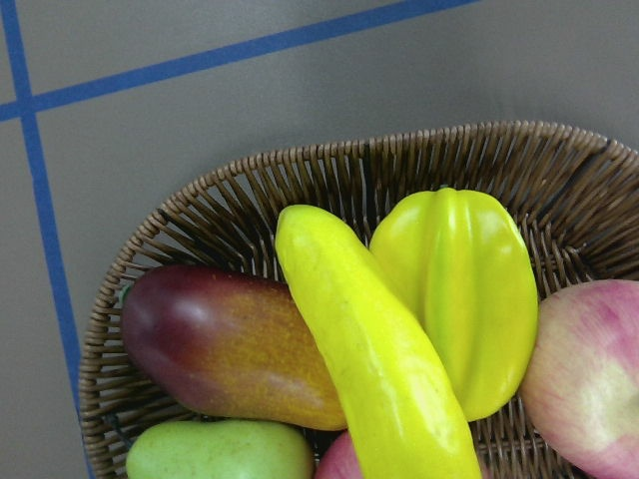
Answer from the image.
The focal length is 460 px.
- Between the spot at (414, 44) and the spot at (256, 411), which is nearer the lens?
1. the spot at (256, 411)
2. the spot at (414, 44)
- 1
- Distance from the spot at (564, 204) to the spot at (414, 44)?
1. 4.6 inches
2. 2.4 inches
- 1
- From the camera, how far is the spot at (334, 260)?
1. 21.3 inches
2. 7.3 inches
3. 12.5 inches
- 2
